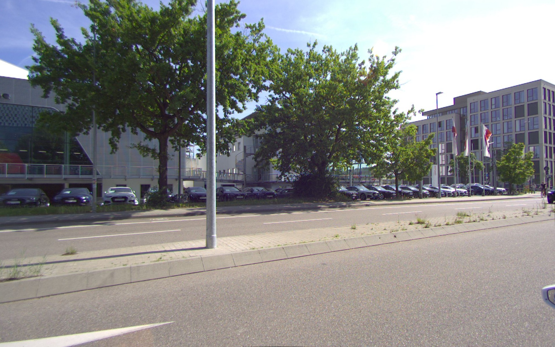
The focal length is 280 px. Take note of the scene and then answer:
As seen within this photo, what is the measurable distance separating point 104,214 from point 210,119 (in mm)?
10165

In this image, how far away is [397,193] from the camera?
92.5 feet

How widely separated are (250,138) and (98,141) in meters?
20.8

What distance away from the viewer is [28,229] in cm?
891

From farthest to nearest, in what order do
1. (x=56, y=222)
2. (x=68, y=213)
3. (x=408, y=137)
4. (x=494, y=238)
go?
(x=408, y=137), (x=68, y=213), (x=56, y=222), (x=494, y=238)

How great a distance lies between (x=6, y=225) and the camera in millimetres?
10018

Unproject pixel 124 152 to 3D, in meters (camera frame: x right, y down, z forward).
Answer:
(-17.54, -2.50, 32.16)

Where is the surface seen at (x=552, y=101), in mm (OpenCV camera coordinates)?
(71758, -18721, 74831)

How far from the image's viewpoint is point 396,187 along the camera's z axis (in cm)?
2806

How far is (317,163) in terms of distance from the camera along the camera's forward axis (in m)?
23.6

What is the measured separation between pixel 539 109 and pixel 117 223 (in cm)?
9459

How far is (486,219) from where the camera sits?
8889mm

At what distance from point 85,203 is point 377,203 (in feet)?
60.5

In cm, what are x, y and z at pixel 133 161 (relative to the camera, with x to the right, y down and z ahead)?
(-1679, -158, 3263)

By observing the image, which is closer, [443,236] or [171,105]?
[443,236]

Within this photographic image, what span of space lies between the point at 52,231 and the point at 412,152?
97.5 feet

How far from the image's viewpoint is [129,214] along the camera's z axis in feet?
42.3

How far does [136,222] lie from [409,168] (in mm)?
26279

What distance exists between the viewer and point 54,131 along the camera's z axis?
14.8m

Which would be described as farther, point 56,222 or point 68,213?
point 68,213

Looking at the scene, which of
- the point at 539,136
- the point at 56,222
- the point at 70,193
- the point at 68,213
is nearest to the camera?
the point at 56,222

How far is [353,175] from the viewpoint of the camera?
1881 inches

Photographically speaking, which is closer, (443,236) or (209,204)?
(209,204)
